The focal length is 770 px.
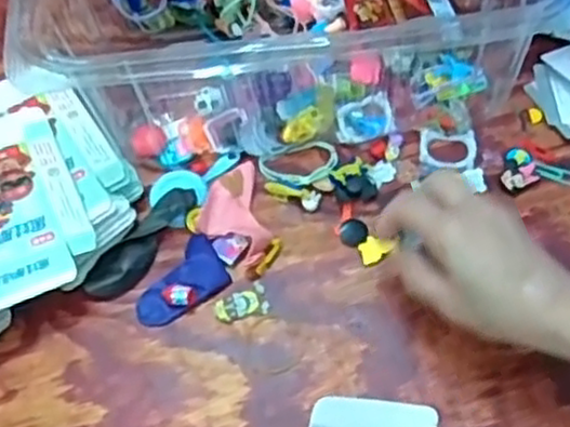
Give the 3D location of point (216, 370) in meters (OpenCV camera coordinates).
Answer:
(-0.044, 0.102, 0.505)

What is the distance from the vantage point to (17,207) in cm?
53.9

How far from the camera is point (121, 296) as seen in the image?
0.537m

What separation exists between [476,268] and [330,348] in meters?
0.123

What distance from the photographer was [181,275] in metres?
0.538

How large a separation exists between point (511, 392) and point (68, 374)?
0.288 metres

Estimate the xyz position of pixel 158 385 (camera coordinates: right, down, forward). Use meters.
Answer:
(-0.081, 0.111, 0.504)

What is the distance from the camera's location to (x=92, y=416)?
49.8cm

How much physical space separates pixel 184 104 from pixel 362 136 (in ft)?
0.454

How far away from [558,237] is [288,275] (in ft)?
0.636

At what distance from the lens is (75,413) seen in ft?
1.638

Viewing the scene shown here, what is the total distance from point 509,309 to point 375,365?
0.116 meters

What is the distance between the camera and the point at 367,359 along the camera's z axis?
1.652 feet

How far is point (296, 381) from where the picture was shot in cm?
49.6

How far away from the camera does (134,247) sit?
548 mm

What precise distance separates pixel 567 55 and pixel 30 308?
448 millimetres

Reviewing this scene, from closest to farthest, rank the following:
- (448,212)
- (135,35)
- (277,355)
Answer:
(448,212), (277,355), (135,35)

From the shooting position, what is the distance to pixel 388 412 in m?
0.388

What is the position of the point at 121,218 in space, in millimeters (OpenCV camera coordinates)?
(-112, 4, 544)

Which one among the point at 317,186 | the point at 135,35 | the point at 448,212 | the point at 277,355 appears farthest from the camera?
the point at 135,35

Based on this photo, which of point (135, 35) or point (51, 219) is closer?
point (51, 219)

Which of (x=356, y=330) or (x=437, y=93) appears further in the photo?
(x=437, y=93)

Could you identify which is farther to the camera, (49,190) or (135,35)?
(135,35)
